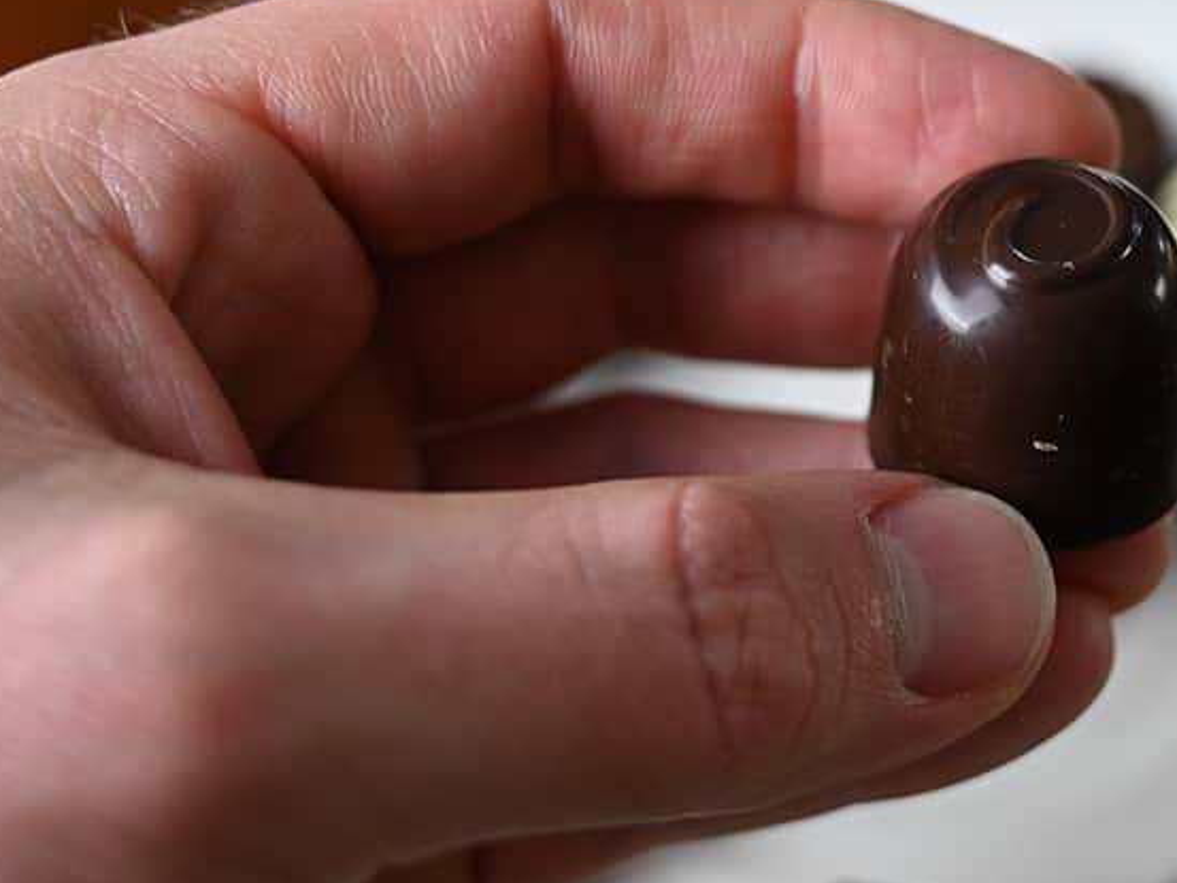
range to the round dome chocolate @ 1046,354:
8.7 inches
